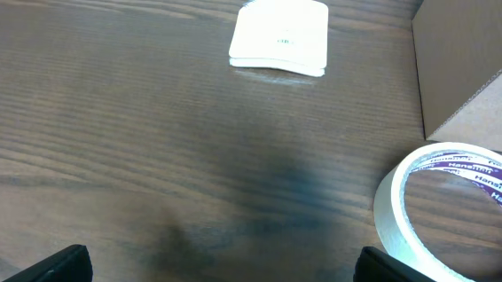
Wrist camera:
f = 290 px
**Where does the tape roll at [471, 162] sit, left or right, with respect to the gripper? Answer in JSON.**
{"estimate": "right"}

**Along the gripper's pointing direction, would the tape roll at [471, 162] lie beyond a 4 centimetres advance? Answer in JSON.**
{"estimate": true}

